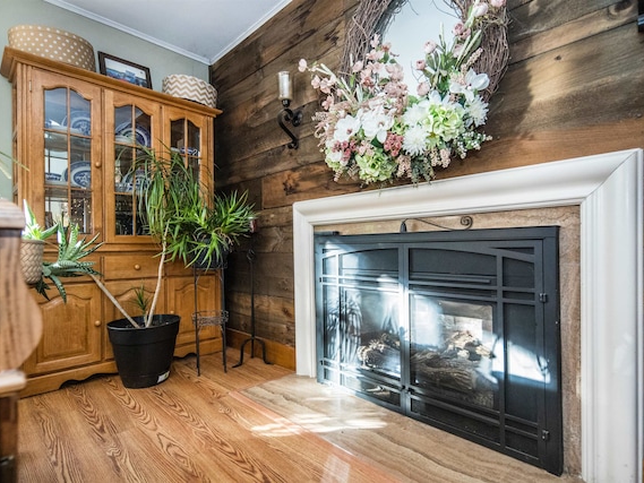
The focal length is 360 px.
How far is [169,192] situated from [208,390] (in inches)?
47.7

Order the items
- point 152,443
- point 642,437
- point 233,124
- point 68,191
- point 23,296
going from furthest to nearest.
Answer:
1. point 233,124
2. point 68,191
3. point 152,443
4. point 642,437
5. point 23,296

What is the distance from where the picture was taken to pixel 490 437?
1.42m

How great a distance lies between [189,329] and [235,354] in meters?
0.38

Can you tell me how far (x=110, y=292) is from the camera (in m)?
2.25

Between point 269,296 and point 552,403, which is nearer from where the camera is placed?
point 552,403

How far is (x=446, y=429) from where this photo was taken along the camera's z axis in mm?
1535

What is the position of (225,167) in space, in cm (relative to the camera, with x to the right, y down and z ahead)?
(-77, -59, 295)

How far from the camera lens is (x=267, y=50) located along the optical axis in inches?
99.4

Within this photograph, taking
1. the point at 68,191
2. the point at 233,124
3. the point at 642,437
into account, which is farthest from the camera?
the point at 233,124

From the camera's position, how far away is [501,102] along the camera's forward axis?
1.40 metres

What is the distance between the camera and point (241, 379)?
219cm

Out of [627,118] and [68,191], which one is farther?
[68,191]

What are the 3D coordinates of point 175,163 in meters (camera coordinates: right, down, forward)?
(-0.92, -0.50, 2.32)

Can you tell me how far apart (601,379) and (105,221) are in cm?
255

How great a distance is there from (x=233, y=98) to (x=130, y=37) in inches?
32.8

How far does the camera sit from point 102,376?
2.28 meters

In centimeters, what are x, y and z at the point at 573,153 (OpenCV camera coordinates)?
(86, -30, 124)

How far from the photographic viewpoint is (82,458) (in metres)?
1.43

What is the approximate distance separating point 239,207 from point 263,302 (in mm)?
687

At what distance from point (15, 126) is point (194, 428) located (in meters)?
2.04

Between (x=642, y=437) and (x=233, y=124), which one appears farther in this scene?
(x=233, y=124)

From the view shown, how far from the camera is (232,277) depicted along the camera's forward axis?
2892 mm
